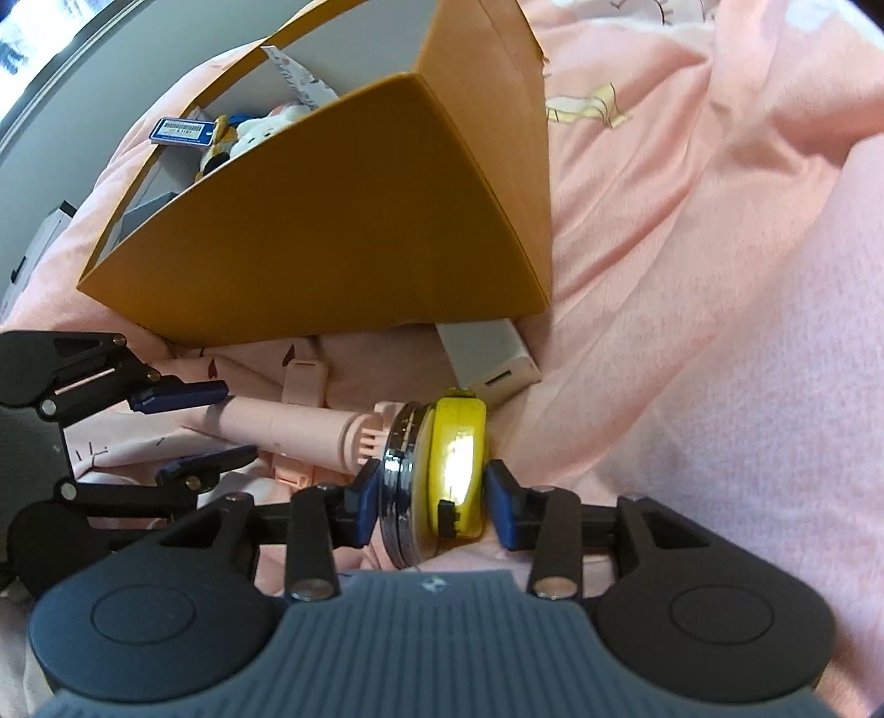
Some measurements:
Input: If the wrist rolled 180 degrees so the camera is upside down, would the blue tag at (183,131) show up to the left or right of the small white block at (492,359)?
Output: right
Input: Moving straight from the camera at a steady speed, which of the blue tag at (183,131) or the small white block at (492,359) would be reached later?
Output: the blue tag
